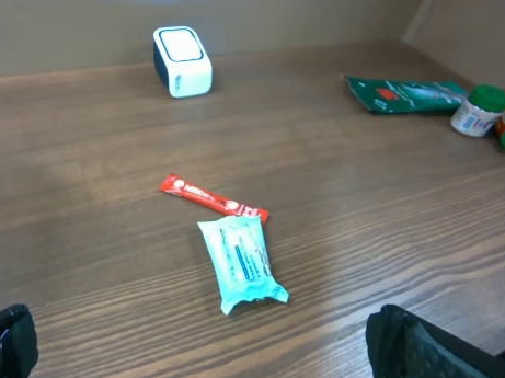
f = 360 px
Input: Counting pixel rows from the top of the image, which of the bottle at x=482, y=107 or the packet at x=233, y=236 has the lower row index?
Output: the bottle
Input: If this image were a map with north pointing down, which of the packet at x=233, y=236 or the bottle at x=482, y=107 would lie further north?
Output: the packet
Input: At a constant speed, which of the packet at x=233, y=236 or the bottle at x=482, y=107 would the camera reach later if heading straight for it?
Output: the bottle
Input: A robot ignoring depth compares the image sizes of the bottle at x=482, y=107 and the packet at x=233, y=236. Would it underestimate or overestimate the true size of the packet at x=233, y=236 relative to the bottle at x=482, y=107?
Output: overestimate
